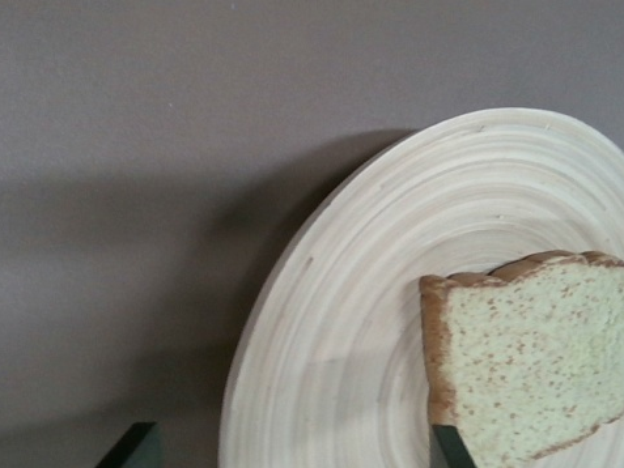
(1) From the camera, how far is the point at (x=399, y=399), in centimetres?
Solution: 25.1
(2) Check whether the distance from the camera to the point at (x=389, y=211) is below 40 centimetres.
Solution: Yes
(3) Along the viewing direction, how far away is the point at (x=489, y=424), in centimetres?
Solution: 25.3
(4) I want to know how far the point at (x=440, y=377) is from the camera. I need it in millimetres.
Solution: 246
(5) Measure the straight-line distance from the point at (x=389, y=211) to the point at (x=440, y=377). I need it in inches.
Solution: 3.5
